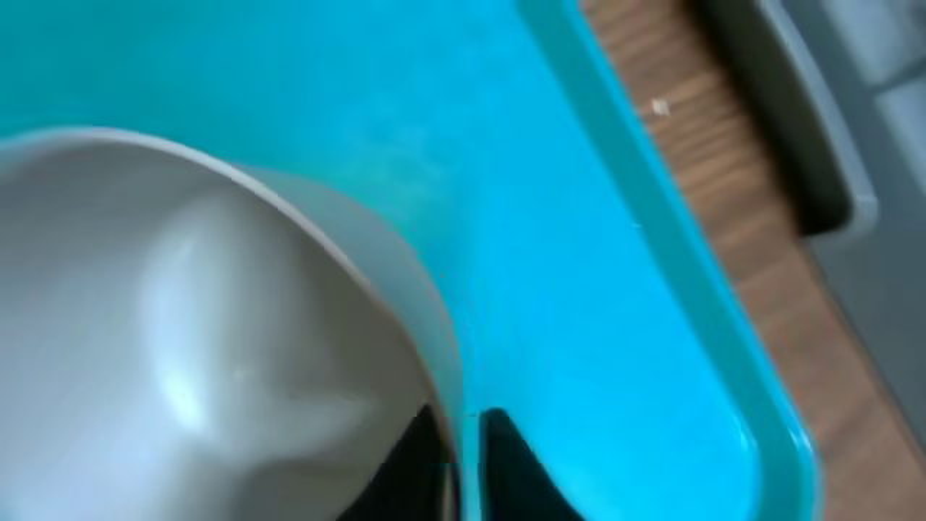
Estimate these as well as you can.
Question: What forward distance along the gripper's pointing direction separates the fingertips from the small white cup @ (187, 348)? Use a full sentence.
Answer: Depth-wise, along the approach, the small white cup @ (187, 348) lies in front of the fingers by 3.2 centimetres.

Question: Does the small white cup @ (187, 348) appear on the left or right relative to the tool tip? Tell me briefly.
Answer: The small white cup @ (187, 348) lies to the gripper's left.

